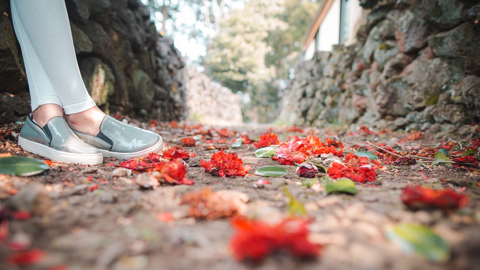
Query: Which one is more in the foreground, the white rubber sole at (x=60, y=154) or the red camellia blossom at (x=271, y=239)?
Result: the red camellia blossom
Query: What's the z-distance of the gray slip-on shoe at (x=122, y=140) from the camera?
Result: 65 cm
Query: Kindly provide the distance between the green leaf at (x=419, y=241) and the gray slip-on shoe at (x=122, y=140).
Result: 59 cm
Query: The green leaf at (x=419, y=241) — depth?
Result: 30 cm
Query: Give the depth of pixel (x=46, y=5) relative to the camera.
Result: 55 cm
Query: The twig on ground at (x=422, y=157) is how far from the camera?
Result: 64 cm
Query: i need the depth for pixel (x=174, y=180)
Result: 47 cm
